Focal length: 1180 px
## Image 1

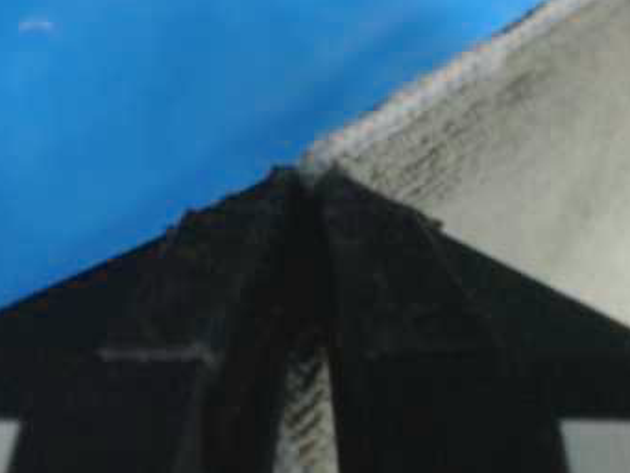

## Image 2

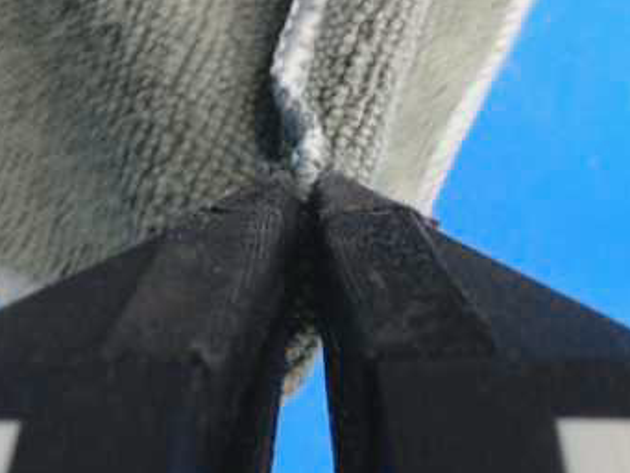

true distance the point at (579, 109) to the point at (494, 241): 34 millimeters.
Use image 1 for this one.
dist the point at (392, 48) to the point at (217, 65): 95 millimeters.
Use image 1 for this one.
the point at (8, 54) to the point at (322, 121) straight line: 145 millimeters.
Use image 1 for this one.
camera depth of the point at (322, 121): 540 millimeters.
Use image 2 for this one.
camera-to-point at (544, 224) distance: 251 millimeters.
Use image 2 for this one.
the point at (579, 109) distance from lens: 250 millimeters.
